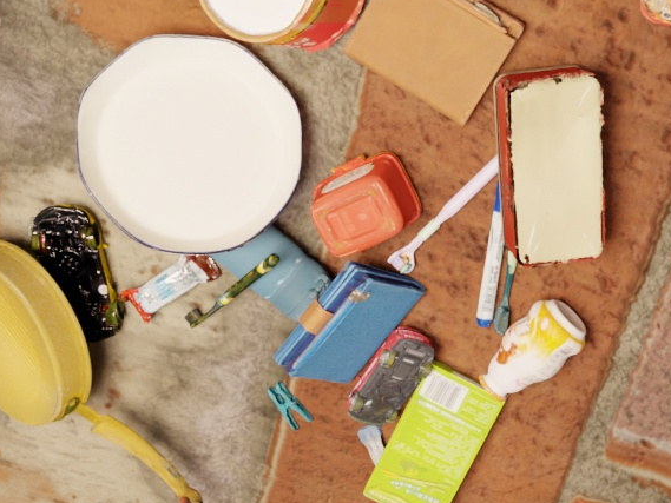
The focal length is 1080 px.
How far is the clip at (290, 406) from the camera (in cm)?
113.5
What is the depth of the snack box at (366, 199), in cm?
100.8
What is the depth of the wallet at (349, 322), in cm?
105.1
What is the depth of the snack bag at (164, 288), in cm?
109.9
